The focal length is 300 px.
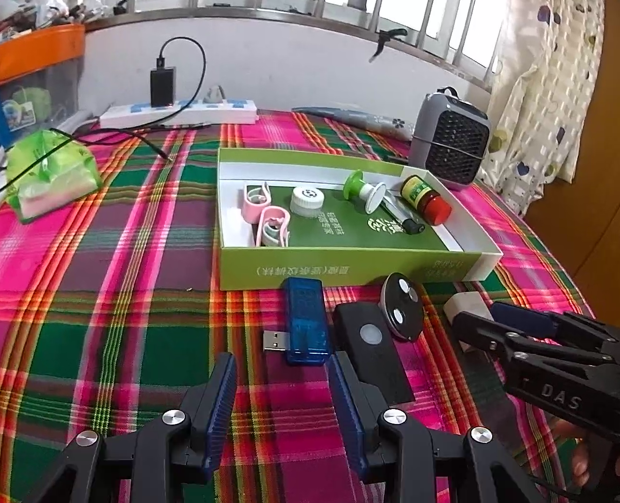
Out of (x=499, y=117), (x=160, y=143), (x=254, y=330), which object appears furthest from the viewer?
(x=499, y=117)

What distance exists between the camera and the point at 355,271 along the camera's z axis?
7.61 inches

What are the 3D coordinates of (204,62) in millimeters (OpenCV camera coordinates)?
(-216, -424, 529)

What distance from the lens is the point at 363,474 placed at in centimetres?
6.1

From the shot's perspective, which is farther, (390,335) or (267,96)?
(267,96)

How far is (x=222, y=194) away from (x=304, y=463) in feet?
0.727

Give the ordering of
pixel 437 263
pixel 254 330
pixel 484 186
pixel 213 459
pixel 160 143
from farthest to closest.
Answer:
pixel 484 186 > pixel 160 143 > pixel 437 263 > pixel 254 330 > pixel 213 459

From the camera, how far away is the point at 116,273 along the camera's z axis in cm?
16.9

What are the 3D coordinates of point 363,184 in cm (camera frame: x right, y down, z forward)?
(5.1, -6.4, 27.5)

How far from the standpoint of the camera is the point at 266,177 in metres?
0.289

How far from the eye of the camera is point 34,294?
13.6 cm

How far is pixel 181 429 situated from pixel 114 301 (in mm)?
125

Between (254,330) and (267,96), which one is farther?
(267,96)

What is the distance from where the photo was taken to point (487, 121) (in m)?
0.338

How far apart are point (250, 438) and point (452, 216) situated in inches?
11.18

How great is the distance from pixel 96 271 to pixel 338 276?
16.7cm

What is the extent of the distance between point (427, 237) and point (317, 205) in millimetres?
117

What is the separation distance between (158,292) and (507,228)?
0.443 m

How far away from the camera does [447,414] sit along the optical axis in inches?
5.68

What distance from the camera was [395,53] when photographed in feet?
1.995

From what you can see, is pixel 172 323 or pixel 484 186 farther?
pixel 484 186

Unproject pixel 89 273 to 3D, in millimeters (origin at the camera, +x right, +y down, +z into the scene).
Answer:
(-151, 11, 163)

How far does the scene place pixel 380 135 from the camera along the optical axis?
53.9 centimetres
